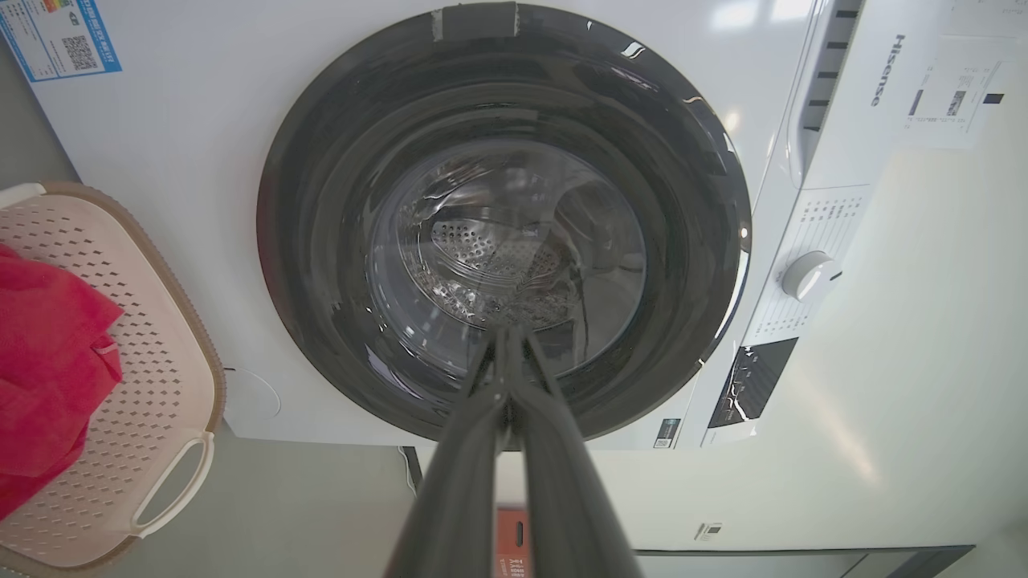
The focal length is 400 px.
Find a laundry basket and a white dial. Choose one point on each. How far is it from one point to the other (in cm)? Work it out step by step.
Laundry basket: pixel (162, 346), depth: about 43.6 cm
White dial: pixel (812, 274), depth: about 43.4 cm
Difference across the image: about 73.8 cm
Depth difference = 43.6 - 43.4 = 0.2 cm
Distance = sqrt(difference across the image^2 + depth difference^2) = sqrt(73.8^2 + 0.2^2) = 73.8 cm
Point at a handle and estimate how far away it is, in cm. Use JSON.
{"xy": [140, 531], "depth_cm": 35.2}
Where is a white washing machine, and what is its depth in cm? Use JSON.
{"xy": [412, 171], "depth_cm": 39.8}
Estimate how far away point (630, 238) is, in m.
0.406
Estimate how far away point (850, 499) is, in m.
0.831
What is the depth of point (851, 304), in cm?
51.0
